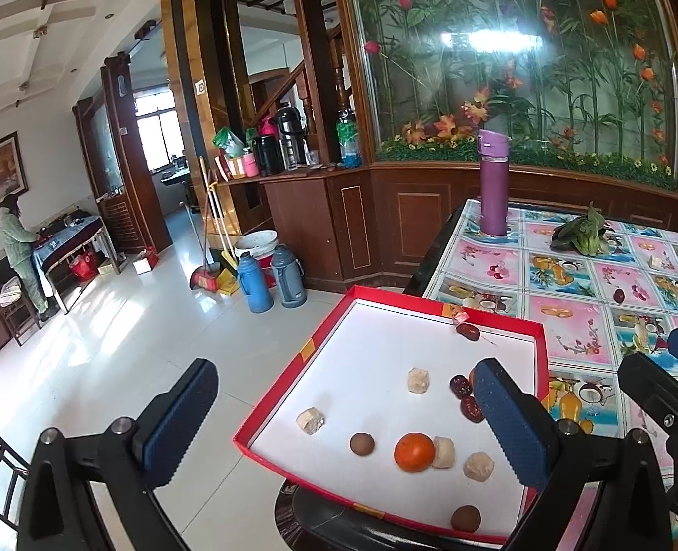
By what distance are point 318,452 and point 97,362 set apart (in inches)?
83.32

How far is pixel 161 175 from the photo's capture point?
3.957 metres

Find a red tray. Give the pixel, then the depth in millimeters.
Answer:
(298, 360), 318 millimeters

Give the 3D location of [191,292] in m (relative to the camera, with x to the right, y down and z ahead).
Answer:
(-1.150, 0.129, 2.178)

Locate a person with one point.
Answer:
(21, 256)

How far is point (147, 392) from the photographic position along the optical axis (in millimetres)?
1292

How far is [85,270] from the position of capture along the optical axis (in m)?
2.792

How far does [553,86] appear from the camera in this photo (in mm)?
935

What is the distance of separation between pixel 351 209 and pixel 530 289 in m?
1.262

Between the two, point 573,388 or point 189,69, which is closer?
point 573,388

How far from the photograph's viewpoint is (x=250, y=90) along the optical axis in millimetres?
1863

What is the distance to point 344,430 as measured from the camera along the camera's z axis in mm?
262

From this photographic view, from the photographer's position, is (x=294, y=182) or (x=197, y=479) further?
(x=294, y=182)

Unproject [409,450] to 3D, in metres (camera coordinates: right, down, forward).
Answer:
(0.056, 0.142, 0.213)

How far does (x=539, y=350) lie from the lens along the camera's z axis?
29.1 centimetres

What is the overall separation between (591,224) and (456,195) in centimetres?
99.1

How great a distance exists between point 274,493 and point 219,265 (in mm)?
1764

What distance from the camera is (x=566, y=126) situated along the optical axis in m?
1.007

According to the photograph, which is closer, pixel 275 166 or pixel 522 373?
pixel 522 373
